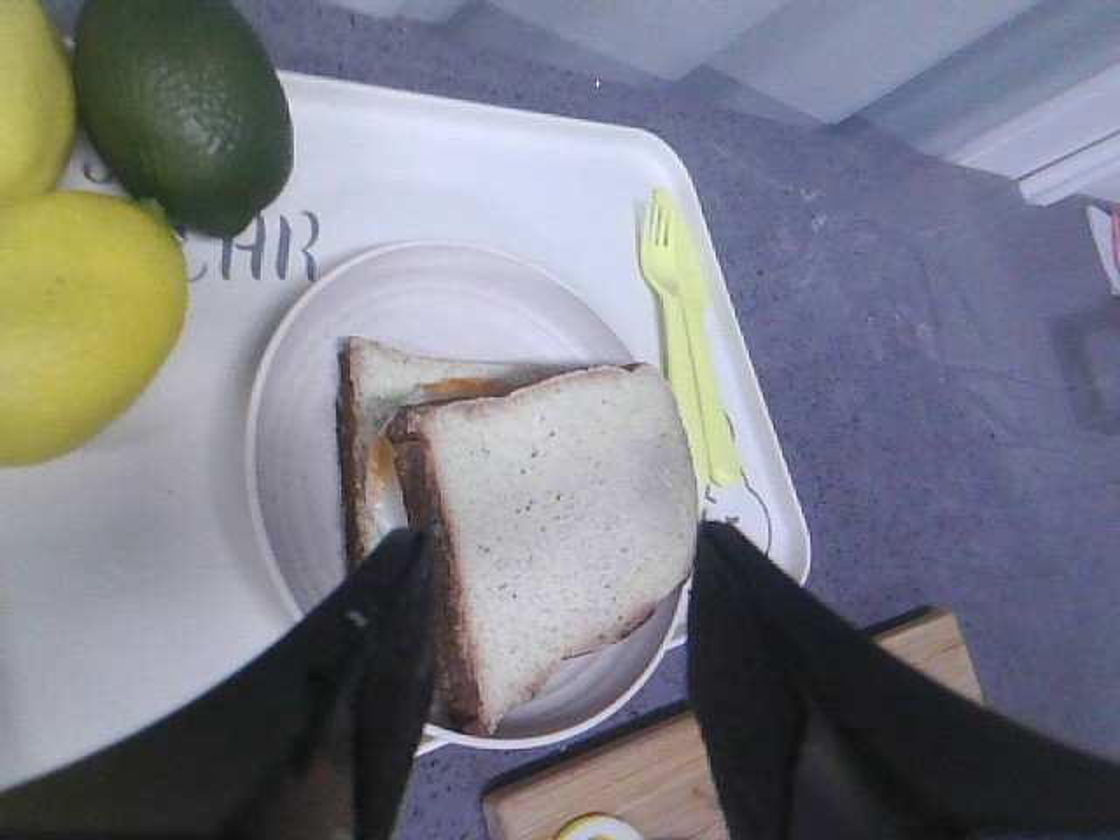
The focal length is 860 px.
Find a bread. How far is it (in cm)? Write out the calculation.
Position in the image: (553, 489)
Endpoints: (526, 385), (581, 651)
Span in the image = √((581 - 526)² + (651 - 385)²) = 272 px
True span ≈ 10.2 cm
Distance = focal length × true span / span in the image = 860 × 10.2 / 272 = 32.2 cm
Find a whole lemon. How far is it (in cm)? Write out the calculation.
Position in the image: (91, 261)
Endpoints: (93, 193), (93, 434)
Span in the image = 434 - 193 = 241 px
True span ≈ 6.9 cm
Distance = focal length × true span / span in the image = 860 × 6.9 / 241 = 24.6 cm
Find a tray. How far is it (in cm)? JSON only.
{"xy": [137, 587], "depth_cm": 27.4}
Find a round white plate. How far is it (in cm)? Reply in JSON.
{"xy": [433, 298], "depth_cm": 38.0}
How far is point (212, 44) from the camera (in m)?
0.272
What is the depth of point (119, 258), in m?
0.241
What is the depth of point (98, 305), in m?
0.235
